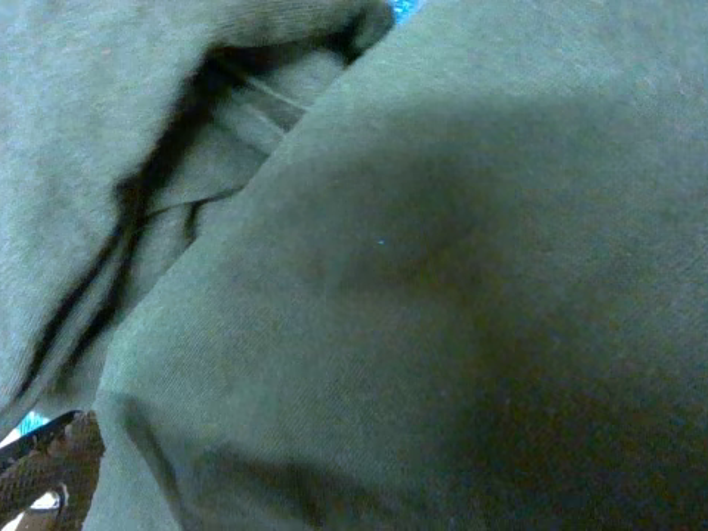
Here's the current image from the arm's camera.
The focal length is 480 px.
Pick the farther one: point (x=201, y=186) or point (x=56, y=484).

point (x=201, y=186)

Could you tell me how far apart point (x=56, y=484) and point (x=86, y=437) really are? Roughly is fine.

11 millimetres

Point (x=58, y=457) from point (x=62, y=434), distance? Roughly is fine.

4 millimetres

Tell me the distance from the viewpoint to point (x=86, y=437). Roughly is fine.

89 millimetres

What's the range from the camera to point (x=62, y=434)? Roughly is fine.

80 millimetres

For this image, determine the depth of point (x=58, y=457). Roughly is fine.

78 millimetres

